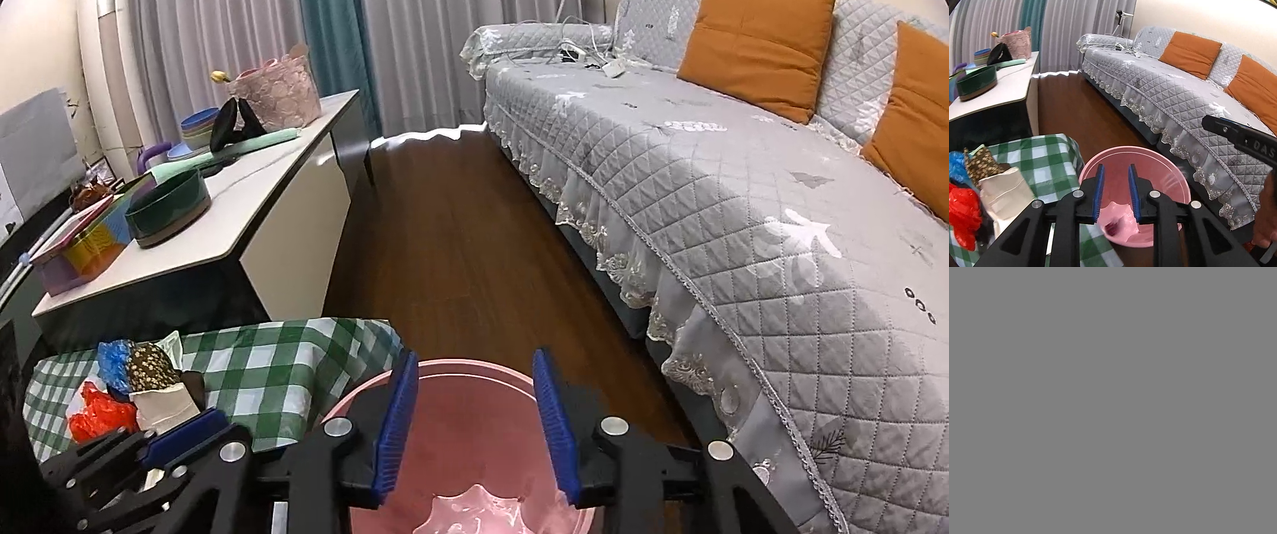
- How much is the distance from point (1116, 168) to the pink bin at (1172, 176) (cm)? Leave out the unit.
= 15.4
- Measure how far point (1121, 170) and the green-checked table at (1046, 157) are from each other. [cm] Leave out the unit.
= 21.5
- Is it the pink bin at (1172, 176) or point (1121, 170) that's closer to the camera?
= pink bin at (1172, 176)
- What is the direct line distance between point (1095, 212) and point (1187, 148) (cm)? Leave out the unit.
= 53.8
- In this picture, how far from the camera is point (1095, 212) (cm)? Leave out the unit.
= 6.7
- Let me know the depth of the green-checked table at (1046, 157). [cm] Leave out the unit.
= 24.3
